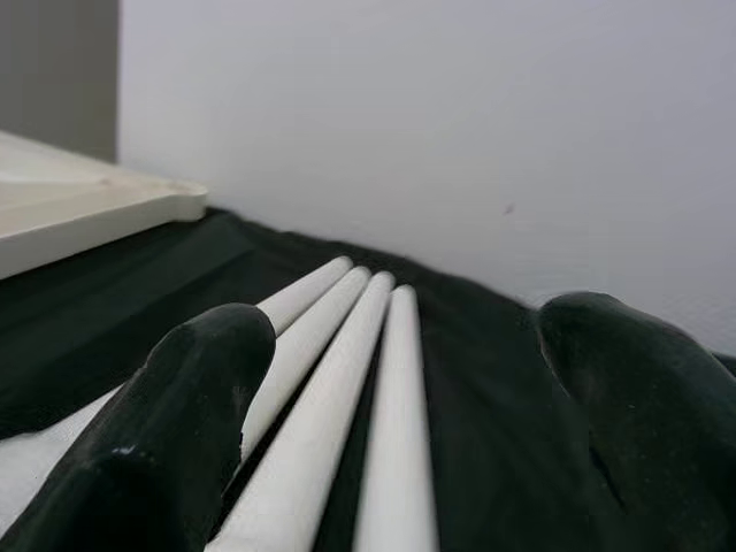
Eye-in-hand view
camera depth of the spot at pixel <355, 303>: 43.5 centimeters
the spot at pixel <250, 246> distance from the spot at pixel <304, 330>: 21.5 centimeters
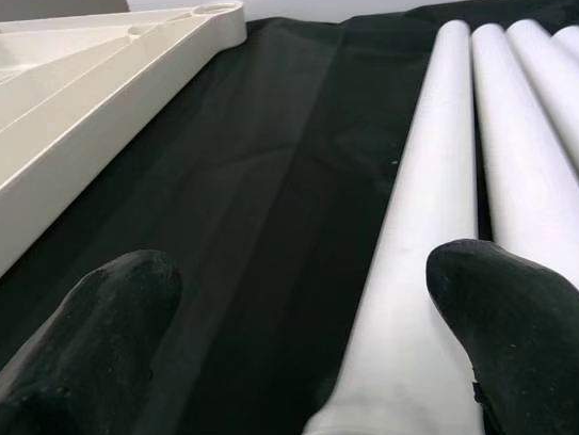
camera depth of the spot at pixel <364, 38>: 41.0 centimeters
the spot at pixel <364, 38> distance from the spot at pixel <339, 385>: 36.8 centimeters
